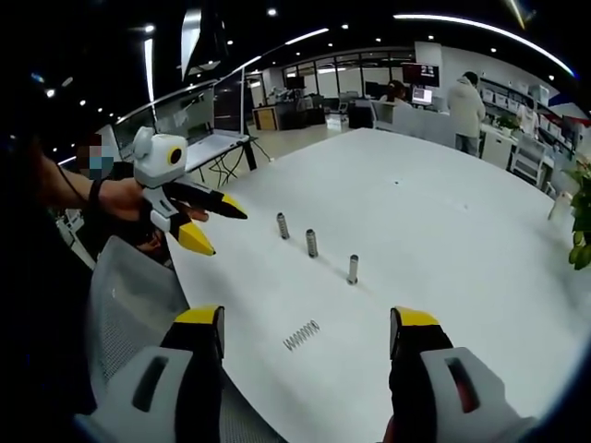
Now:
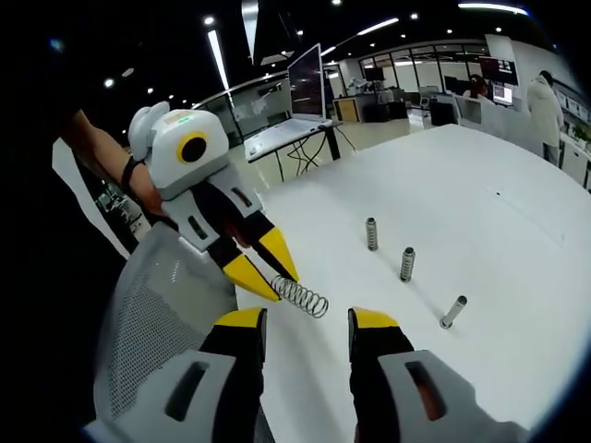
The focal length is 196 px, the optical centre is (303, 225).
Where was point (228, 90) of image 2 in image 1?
[152, 103]
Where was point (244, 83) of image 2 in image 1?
[168, 95]
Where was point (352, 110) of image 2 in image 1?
[270, 118]
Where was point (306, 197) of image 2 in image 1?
hidden
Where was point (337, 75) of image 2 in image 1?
[259, 84]
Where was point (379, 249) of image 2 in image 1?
[290, 237]
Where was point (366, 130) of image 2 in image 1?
[282, 139]
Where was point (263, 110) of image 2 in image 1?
[184, 122]
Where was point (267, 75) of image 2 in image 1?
[191, 85]
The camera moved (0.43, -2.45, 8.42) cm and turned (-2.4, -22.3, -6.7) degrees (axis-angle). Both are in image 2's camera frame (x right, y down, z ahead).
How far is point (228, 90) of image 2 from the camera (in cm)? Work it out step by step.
In image 1: (152, 103)
Lens distortion: too large to triangulate
Depth by eye ≈ 461.2 cm
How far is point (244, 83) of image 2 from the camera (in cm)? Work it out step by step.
In image 1: (168, 95)
Lens distortion: too large to triangulate
Depth by eye ≈ 460.9 cm
